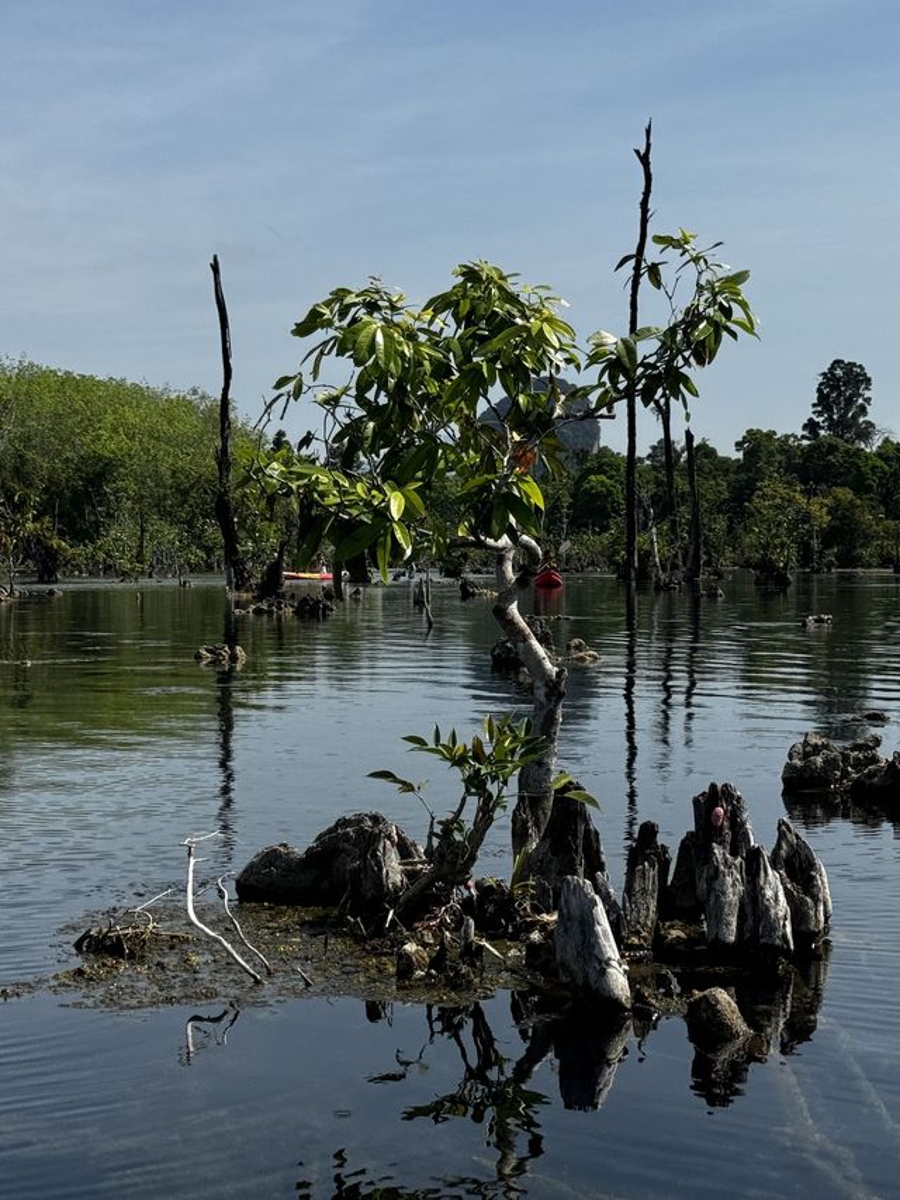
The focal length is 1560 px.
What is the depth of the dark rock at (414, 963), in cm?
1288.3
